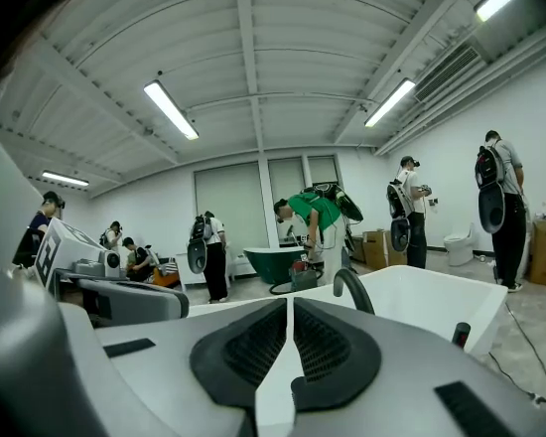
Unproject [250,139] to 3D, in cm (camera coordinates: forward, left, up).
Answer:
(308.5, 50.5, 171.6)

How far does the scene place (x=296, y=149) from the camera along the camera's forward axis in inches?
134.33

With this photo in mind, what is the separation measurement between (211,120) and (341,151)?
2963 millimetres

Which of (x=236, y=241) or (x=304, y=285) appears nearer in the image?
(x=304, y=285)

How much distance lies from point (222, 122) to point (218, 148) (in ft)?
2.67

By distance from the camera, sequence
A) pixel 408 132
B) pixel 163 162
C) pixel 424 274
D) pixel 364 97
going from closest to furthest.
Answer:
pixel 424 274 < pixel 364 97 < pixel 408 132 < pixel 163 162

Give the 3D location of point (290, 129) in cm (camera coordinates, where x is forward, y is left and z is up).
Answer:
(286.9, -33.1, 185.2)

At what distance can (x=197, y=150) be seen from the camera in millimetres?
3112

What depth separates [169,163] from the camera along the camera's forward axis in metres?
3.14

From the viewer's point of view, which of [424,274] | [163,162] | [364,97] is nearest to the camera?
[424,274]

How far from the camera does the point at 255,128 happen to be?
248.1cm

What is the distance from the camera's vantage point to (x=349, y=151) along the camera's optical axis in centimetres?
335.4

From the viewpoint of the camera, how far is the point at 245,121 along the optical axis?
2.49 metres

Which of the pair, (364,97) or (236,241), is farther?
(236,241)

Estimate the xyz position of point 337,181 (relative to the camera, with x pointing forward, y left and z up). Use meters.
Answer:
(3.470, -1.571, 0.939)

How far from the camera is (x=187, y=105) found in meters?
1.85

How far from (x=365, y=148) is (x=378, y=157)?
44.1 cm

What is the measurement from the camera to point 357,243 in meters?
2.75

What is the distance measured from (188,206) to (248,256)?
1.99 meters

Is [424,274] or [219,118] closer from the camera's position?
[424,274]

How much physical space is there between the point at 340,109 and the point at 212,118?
2.25 meters

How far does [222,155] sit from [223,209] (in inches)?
47.43

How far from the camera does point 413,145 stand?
2.39 metres
